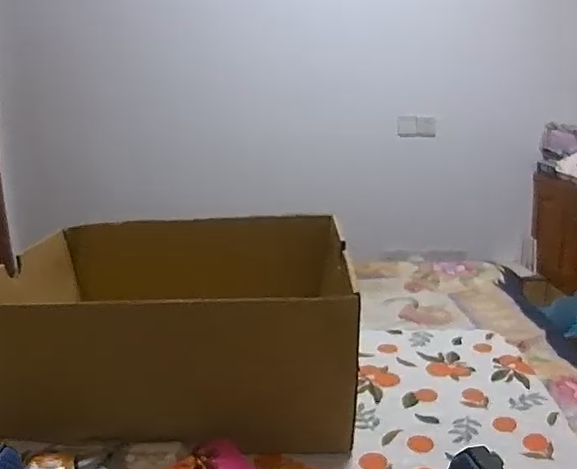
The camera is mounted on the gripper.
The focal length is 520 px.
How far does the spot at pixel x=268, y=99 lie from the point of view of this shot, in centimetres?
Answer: 216.4 cm.
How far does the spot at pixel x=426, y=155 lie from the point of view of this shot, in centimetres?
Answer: 220.8 cm.
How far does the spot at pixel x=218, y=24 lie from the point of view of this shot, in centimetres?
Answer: 208.7 cm.
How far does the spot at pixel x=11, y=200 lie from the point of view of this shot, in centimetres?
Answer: 227.2 cm.
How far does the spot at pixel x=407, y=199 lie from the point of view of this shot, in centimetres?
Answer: 225.9 cm.
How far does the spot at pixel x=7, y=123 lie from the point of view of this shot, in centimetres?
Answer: 218.3 cm.
